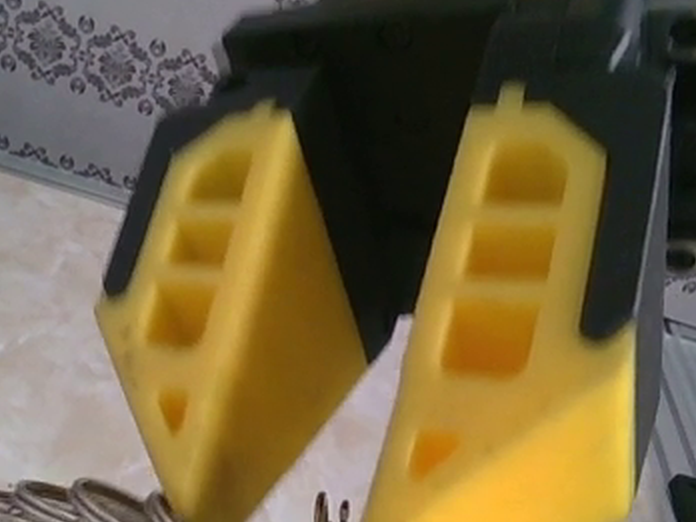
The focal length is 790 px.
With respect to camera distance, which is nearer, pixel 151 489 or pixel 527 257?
pixel 527 257

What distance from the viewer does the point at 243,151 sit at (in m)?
0.125

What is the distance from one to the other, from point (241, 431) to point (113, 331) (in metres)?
0.024

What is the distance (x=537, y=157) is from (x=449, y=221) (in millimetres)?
15

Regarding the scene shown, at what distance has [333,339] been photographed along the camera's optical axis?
141 millimetres

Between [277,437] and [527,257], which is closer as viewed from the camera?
[527,257]

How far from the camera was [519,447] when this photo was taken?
0.087 meters

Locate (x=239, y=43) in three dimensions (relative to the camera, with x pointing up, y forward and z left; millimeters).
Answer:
(39, 142, 19)

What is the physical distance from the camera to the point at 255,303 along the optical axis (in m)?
0.113

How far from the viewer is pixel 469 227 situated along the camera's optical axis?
102mm

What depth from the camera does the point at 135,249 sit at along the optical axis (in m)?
0.121

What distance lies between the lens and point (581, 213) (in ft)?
0.320

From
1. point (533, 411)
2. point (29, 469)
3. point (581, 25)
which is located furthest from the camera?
point (29, 469)

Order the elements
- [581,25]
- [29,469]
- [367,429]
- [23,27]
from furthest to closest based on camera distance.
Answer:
[23,27]
[367,429]
[29,469]
[581,25]

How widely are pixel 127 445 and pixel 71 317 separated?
113 millimetres

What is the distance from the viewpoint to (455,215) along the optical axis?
10.3cm

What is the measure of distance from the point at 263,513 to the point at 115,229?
0.270 metres

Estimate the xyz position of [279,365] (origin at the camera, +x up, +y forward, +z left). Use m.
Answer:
(-0.016, 0.121, 0.011)

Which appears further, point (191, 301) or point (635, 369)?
point (191, 301)

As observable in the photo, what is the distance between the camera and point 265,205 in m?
0.118

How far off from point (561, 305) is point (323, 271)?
52 millimetres

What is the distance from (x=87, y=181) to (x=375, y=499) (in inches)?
26.22

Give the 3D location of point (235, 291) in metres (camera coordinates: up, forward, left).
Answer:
(-0.004, 0.112, 0.016)
